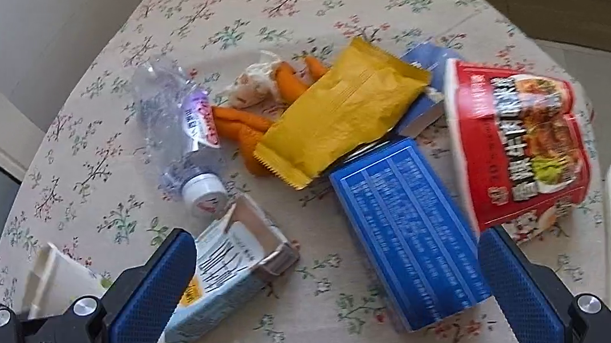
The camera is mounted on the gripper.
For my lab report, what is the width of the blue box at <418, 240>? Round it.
6 cm

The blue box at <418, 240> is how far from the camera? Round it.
18 cm

